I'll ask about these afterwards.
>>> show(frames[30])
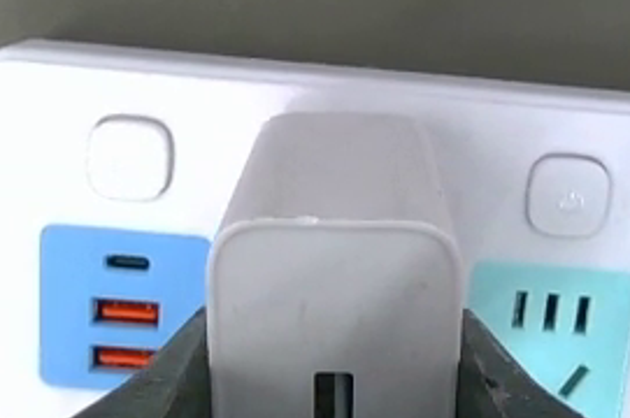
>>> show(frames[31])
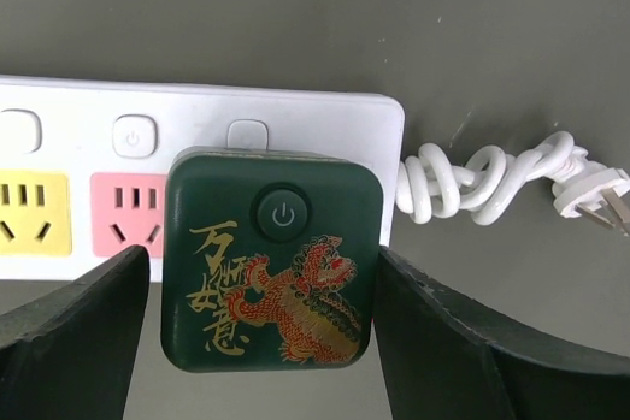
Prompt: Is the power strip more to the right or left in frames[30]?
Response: right

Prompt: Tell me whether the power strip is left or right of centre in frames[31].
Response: left

